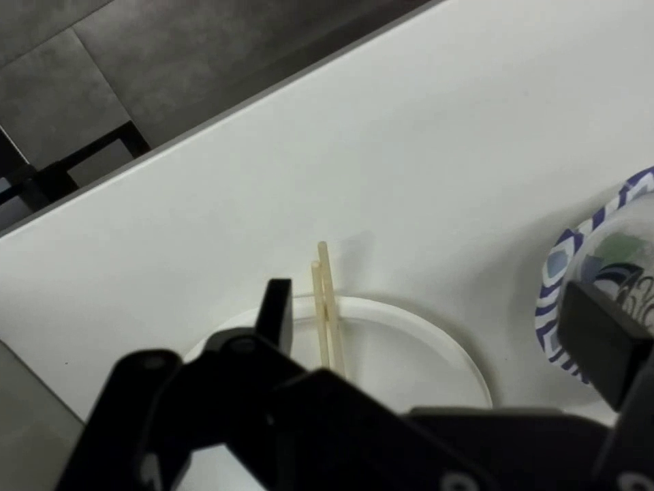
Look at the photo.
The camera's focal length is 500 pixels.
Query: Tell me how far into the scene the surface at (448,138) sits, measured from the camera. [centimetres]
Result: 27.2 centimetres
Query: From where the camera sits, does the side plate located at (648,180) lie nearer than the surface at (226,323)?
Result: Yes
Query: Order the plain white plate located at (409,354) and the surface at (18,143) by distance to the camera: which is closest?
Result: The plain white plate located at (409,354)
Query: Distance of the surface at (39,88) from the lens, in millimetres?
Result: 1096 millimetres
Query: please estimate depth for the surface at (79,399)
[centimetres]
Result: 34.7 centimetres
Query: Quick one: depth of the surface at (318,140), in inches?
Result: 10.7 inches
